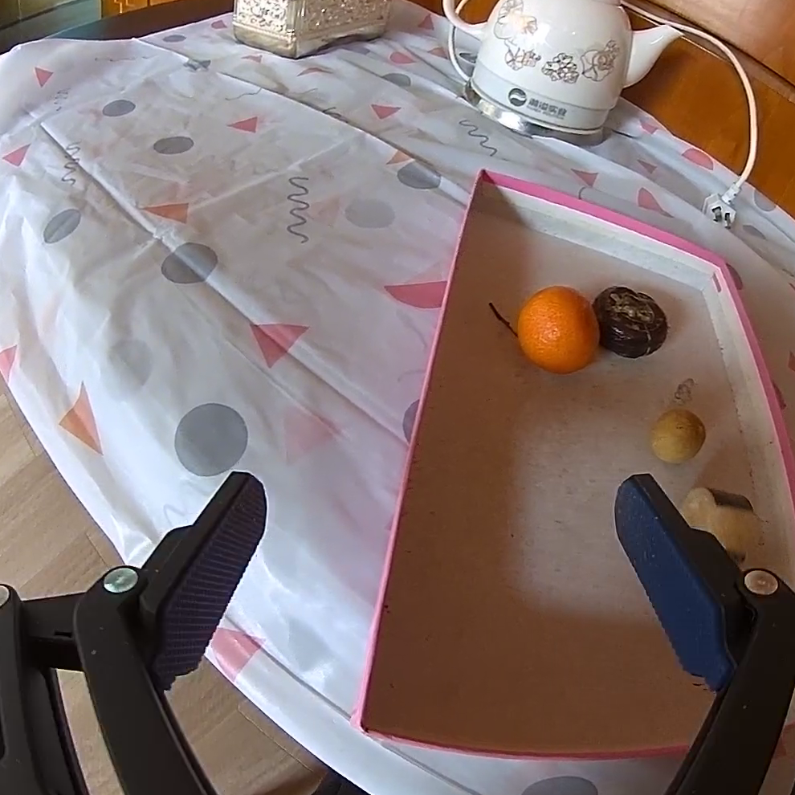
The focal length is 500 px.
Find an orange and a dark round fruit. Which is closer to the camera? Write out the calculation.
Orange: at (556, 326), depth: about 21.2 cm
Dark round fruit: at (633, 322), depth: about 24.2 cm
Depths: 21.2 < 24.2
Closer to the camera: orange
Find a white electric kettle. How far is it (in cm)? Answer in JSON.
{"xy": [561, 50], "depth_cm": 37.1}
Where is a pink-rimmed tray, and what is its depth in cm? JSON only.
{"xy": [516, 638], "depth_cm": 15.0}
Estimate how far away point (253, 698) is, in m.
0.140
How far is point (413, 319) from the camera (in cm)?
24.1
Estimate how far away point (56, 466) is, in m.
0.179
